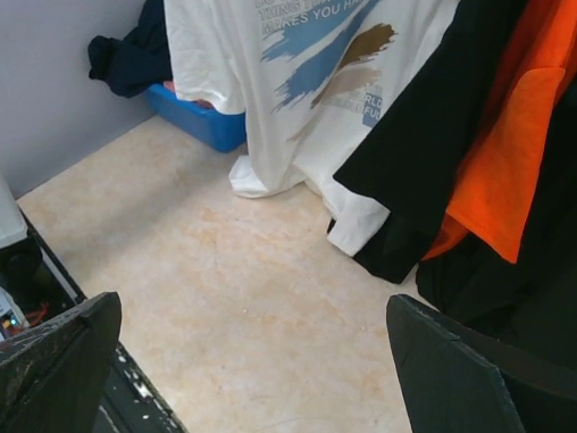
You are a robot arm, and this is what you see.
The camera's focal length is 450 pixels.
From the viewpoint of this photo, the spot at pixel (565, 382) is 75 mm away.
The camera's distance to the spot at pixel (50, 72) comes out to 833 mm.
The spot at pixel (457, 291) is farther from the camera than the spot at pixel (519, 336) by 206 mm.
The spot at pixel (256, 25) is at a depth of 509 mm.
Seen from the camera, the spot at pixel (458, 127) lies at a depth of 381 mm.
The spot at pixel (396, 134) has a depth from the camera of 386 mm.
Taking depth into account, the spot at pixel (256, 25) and the spot at pixel (458, 127) are 261 mm apart.
